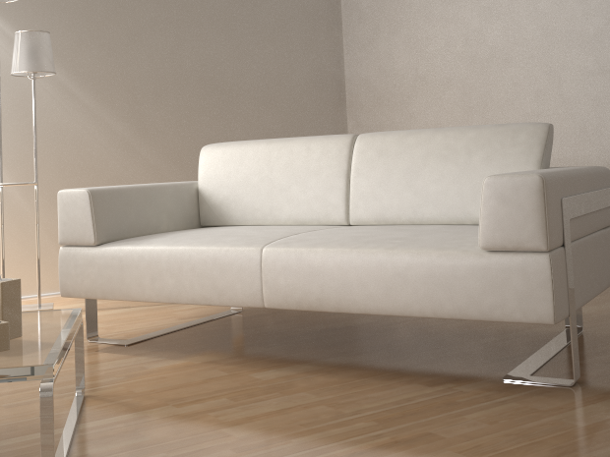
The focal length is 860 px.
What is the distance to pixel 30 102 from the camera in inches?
177

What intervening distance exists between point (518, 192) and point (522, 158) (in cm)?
67

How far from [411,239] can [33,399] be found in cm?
117

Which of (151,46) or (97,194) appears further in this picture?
(151,46)

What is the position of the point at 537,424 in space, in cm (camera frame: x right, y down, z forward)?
(54, 45, 212)

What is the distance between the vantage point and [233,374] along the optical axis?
270 centimetres

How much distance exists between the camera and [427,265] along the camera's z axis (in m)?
2.44

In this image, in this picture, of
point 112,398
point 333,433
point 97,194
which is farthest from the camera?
point 97,194

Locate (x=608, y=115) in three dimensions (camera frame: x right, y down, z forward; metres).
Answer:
(1.44, -0.54, 4.11)

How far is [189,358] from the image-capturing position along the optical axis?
2.96 m

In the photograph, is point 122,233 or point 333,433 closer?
point 333,433

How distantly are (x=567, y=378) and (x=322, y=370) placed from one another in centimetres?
71

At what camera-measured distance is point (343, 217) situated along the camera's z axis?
3.24 m

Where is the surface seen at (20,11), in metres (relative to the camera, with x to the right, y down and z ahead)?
(-1.52, -1.15, 4.43)

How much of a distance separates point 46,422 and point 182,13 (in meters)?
3.65

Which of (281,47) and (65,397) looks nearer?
(65,397)

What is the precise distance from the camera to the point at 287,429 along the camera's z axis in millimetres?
2137

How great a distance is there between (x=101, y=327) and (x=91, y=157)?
4.63 feet

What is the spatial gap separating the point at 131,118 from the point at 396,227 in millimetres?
2357

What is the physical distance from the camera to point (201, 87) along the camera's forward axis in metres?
5.08

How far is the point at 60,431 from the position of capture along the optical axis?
2188 millimetres

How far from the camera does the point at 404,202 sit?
3.11 meters

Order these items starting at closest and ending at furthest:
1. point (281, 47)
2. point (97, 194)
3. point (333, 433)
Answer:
1. point (333, 433)
2. point (97, 194)
3. point (281, 47)
